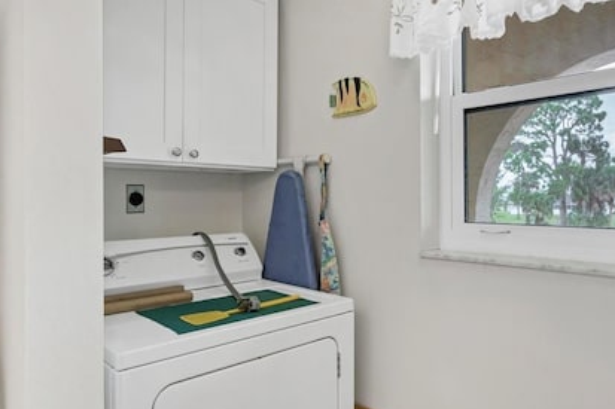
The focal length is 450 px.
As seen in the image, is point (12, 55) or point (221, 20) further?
point (221, 20)

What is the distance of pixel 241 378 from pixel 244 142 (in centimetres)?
105

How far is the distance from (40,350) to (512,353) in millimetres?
1285

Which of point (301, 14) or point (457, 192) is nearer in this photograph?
point (457, 192)

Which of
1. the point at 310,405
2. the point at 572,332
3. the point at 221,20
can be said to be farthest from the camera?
the point at 221,20

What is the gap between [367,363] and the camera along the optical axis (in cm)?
181

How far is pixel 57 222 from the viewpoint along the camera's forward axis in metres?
0.98

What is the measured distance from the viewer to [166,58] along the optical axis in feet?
5.89

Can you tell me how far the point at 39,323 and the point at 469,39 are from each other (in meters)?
1.60

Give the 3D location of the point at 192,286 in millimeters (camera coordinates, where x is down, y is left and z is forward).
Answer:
(332, 454, 1846)

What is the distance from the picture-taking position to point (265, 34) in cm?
209

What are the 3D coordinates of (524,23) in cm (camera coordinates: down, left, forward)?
(-62, -74, 147)

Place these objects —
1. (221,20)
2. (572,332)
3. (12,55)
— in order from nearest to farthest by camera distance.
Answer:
(12,55)
(572,332)
(221,20)

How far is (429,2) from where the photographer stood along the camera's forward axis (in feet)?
4.81

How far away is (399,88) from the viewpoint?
168 centimetres

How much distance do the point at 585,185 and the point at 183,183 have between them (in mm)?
1718

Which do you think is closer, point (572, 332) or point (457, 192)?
point (572, 332)

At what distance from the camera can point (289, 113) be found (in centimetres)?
216

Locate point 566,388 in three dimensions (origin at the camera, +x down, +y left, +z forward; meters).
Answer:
(0.55, -0.77, 1.26)

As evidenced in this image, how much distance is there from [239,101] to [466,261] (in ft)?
3.89

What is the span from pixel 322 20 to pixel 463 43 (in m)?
0.65

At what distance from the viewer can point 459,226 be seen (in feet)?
5.31

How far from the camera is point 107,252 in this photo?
169 centimetres
